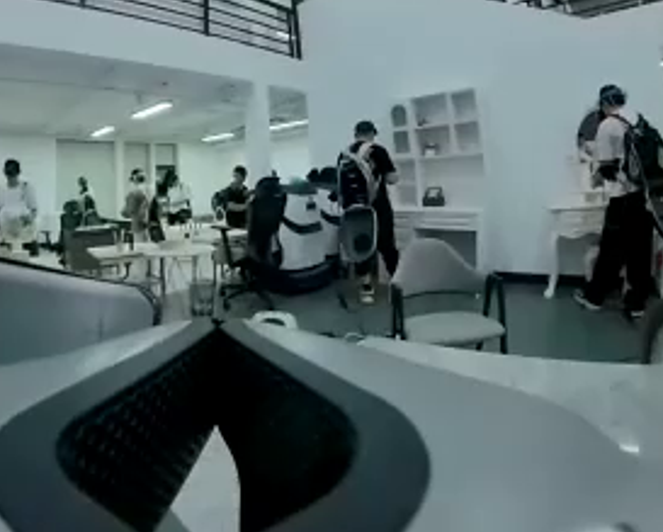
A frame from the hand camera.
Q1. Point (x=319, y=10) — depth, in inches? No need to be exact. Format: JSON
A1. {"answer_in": 161}

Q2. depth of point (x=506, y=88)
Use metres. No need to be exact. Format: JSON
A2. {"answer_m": 3.19}

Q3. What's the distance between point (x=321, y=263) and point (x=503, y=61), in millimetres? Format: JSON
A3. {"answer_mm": 2617}

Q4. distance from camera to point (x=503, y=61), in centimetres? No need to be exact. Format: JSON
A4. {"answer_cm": 312}

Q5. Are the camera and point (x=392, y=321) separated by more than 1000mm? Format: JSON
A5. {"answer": true}

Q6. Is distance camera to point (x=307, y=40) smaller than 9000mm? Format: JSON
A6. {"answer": true}

